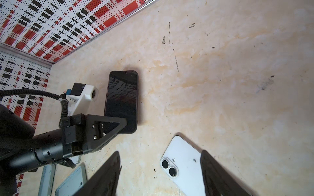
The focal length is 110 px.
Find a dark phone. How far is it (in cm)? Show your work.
Pixel: (122, 95)
Edge pixels: (105, 101), (137, 102)
Size in pixels = √((137 − 105)² + (102 − 101)²) = 32 px
Actual size ≈ 8.2 cm
Depth = focal length × actual size / size in pixels = 110 × 8.2 / 32 = 28.2 cm
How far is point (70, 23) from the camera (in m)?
0.473
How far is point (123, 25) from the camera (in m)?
0.399
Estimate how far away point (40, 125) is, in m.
0.543
